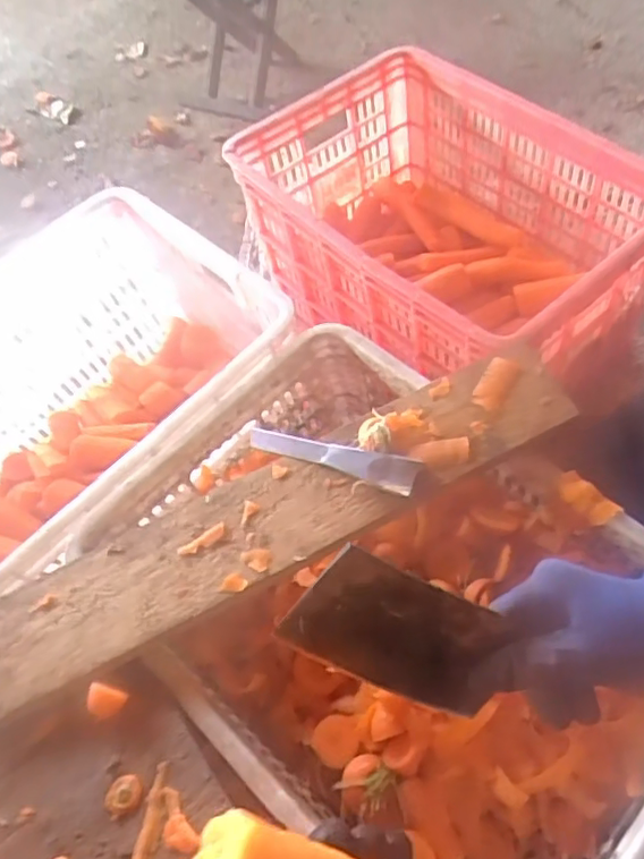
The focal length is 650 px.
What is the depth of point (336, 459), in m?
0.578
